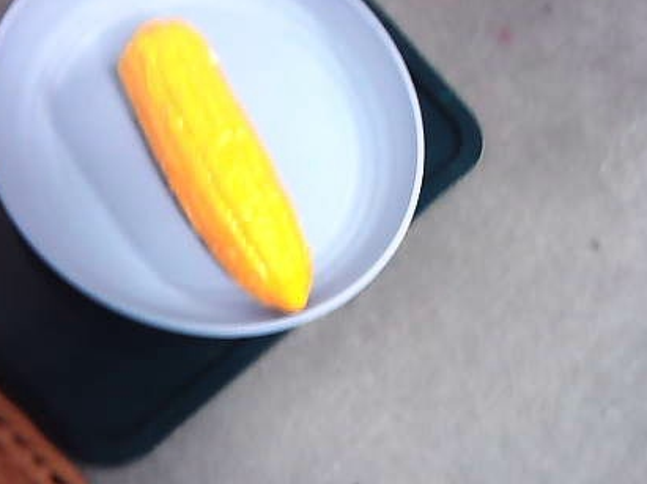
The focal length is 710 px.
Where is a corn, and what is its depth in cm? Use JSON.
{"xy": [210, 153], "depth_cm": 31.4}
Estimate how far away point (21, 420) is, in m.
0.255
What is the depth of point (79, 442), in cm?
31.0
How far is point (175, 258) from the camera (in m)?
0.340
